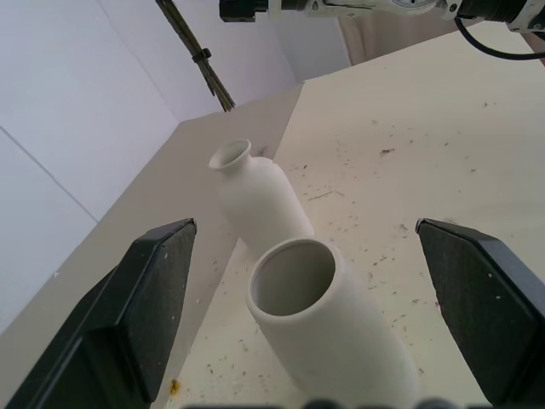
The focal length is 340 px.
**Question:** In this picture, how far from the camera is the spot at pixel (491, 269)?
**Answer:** From the lens, the spot at pixel (491, 269) is about 6.7 centimeters away.

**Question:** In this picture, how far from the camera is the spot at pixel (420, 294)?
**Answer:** From the lens, the spot at pixel (420, 294) is about 28.2 centimeters away.

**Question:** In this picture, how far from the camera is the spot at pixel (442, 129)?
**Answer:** From the lens, the spot at pixel (442, 129) is about 43.3 centimeters away.

